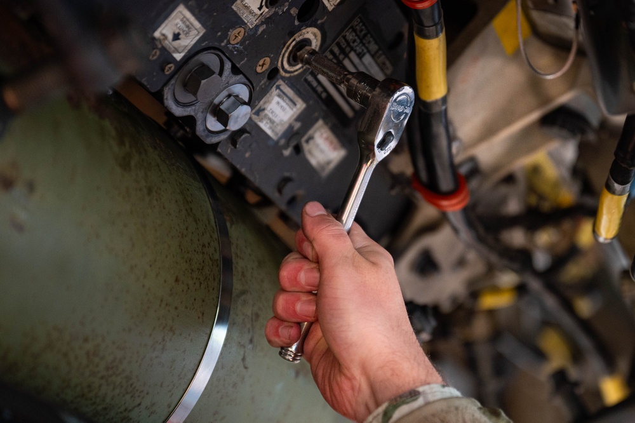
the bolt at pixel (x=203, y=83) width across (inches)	0.9
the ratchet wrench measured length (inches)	7.7
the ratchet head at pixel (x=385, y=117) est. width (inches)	1.1
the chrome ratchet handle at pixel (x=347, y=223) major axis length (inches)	6.0
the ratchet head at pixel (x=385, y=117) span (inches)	2.0
